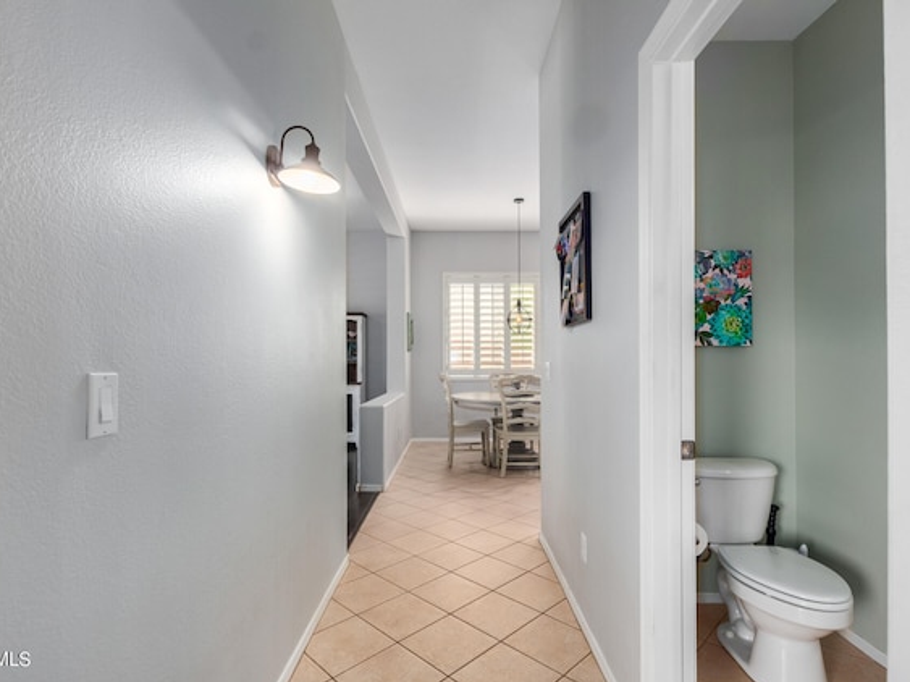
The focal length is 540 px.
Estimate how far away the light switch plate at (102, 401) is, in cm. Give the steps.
Edge pixels: (102, 372), (102, 436)
Actual span ≈ 10.9 cm
Span in the image = 436 - 372 = 64 px
Distance = focal length × actual span / span in the image = 540 × 10.9 / 64 = 92.0 cm
